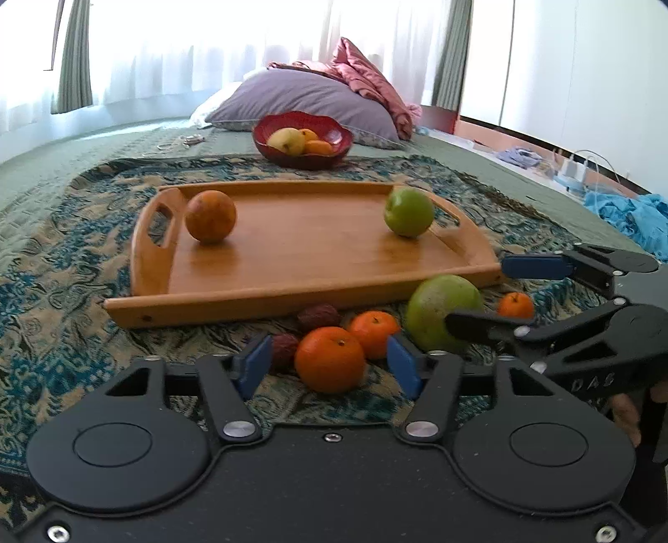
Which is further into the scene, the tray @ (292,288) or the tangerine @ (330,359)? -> The tray is the farther one.
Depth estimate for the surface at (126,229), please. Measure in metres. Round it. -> Approximately 0.30 metres.
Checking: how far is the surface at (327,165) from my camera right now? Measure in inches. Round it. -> The surface at (327,165) sits about 24 inches away.
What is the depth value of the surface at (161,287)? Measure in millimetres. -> The depth is 219 millimetres.
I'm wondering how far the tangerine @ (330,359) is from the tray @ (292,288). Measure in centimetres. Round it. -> roughly 7 centimetres
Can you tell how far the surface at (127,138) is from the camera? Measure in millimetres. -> Estimated at 902 millimetres.
